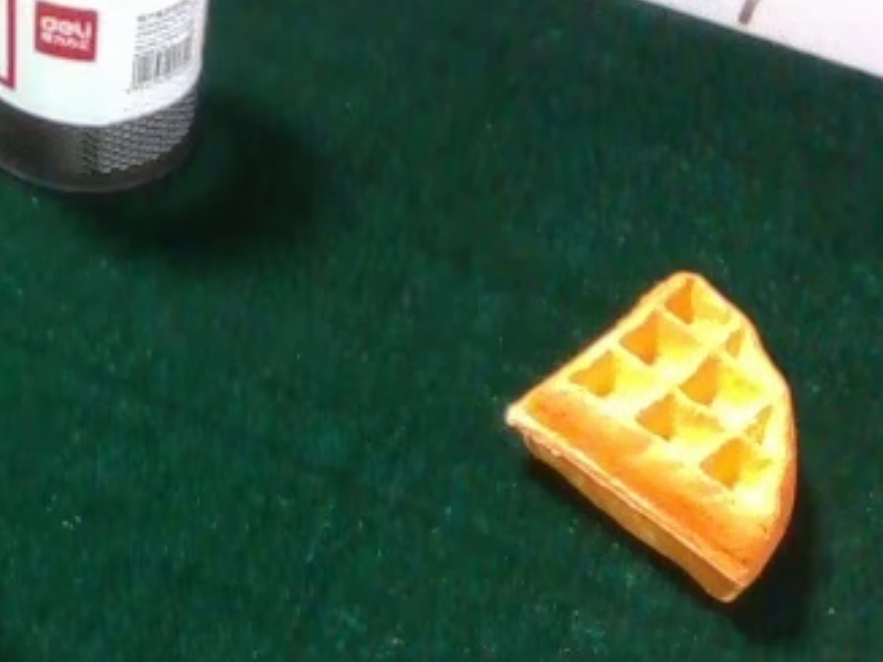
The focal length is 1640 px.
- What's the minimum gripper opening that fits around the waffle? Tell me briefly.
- 7.7 cm
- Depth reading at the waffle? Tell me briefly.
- Maybe 47.6 cm.
